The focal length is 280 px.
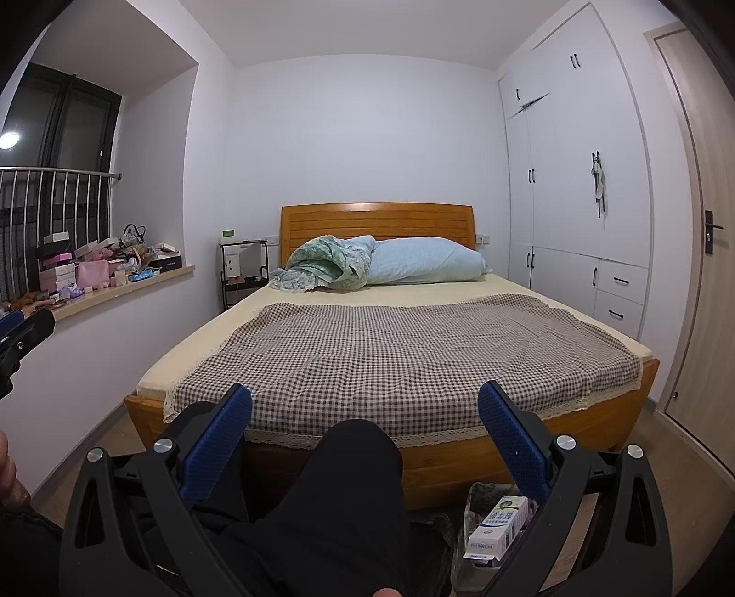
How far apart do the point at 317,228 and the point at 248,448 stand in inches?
79.91

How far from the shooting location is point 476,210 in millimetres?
2424

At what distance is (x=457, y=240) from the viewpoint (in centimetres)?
237.7

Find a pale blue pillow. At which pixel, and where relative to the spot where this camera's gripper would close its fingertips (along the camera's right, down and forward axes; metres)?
[423, 267], offset (0.366, -0.278, 1.634)

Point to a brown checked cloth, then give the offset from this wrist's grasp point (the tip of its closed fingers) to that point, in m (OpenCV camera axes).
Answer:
(391,349), offset (0.069, 0.086, 0.635)

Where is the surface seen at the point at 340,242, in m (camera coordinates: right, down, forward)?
(-0.146, -0.365, 1.628)

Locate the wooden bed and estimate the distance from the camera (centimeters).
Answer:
(450, 464), 56.2 centimeters

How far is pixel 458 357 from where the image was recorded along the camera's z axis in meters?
0.727

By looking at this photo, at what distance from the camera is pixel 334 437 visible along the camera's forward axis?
1.321ft

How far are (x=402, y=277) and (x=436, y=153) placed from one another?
140.5cm

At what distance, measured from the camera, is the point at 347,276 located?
61.69 inches

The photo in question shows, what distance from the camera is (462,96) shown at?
2.150 m

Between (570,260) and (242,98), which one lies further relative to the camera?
(242,98)

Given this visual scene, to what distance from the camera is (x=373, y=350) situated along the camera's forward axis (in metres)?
0.764

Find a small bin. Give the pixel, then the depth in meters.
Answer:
(473,496), 0.576 meters

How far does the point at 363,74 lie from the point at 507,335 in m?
2.671

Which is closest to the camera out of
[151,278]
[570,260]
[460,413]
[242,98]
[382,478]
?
[382,478]

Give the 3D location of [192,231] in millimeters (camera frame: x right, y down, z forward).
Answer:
(-1258, -532, 1726)

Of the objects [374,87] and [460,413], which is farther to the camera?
[374,87]

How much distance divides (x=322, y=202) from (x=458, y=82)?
1928mm

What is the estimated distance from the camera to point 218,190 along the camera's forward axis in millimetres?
2067
